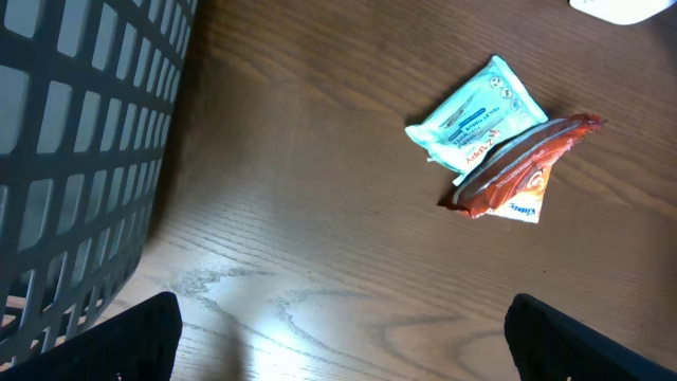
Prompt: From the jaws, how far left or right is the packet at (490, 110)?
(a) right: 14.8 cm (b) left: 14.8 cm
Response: a

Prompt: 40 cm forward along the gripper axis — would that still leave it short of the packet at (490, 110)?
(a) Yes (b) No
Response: b

